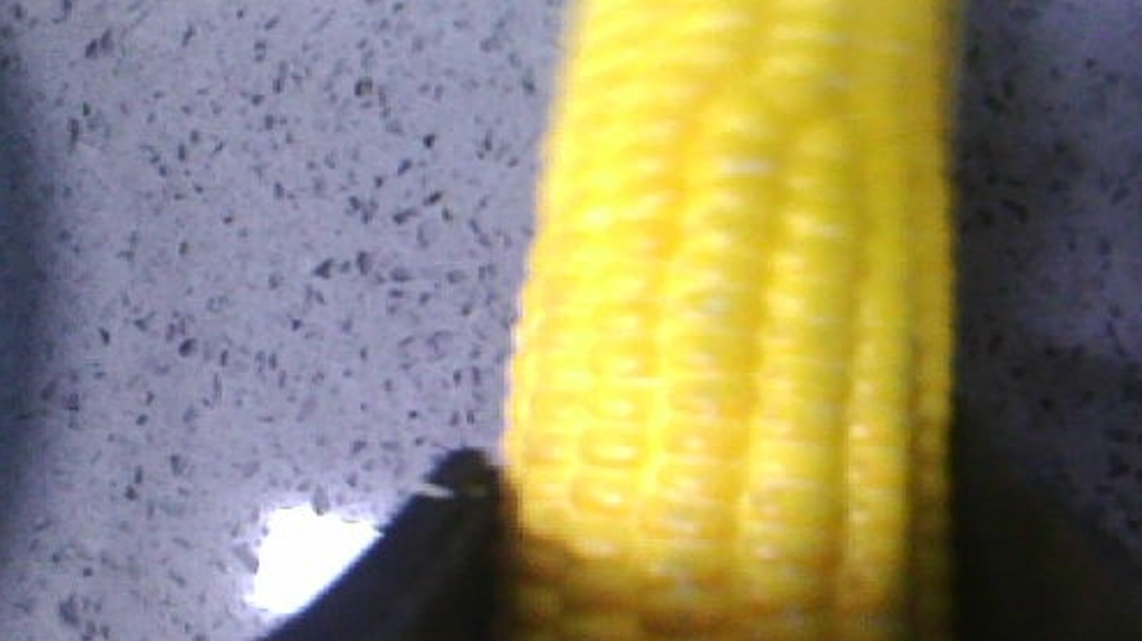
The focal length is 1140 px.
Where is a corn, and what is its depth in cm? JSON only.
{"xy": [729, 577], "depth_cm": 9.8}
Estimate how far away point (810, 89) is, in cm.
10.8
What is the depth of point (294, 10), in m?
0.17
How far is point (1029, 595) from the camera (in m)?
0.09
